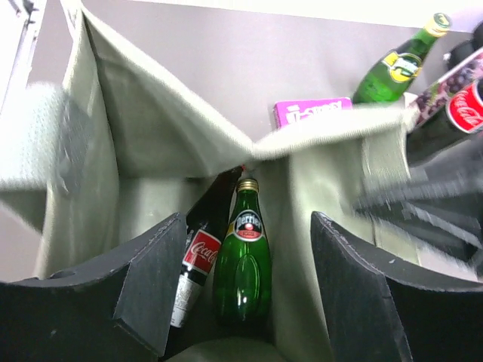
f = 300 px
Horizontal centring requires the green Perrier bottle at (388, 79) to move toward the left.
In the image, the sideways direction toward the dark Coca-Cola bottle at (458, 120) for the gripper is right.
